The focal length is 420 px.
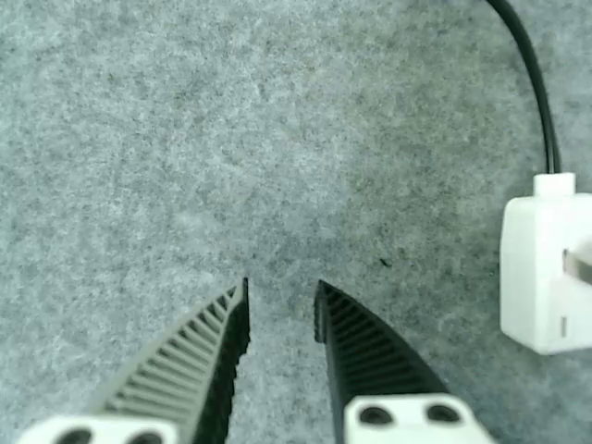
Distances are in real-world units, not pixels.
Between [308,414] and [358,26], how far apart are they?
14.1cm

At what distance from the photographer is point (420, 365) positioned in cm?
8.5

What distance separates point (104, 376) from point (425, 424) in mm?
119

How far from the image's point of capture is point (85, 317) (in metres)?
0.147

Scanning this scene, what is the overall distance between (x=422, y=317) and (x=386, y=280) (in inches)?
0.72

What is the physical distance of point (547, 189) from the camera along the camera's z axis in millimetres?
130

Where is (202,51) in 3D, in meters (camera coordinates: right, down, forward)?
(-0.034, -0.062, 0.152)

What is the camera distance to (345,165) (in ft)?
0.497

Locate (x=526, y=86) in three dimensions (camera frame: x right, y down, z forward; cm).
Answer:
(8.5, -5.0, 15.4)

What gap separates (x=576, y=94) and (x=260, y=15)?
12.0 centimetres

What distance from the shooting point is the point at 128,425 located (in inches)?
2.80

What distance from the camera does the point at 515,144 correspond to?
0.153 m

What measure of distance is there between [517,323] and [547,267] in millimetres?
22

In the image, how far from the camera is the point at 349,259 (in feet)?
0.492

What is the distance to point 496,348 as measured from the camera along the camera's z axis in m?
0.150

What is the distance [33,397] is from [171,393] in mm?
98

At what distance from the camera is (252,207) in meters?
0.150

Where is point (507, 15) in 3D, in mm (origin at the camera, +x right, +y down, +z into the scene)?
(77, -75, 152)
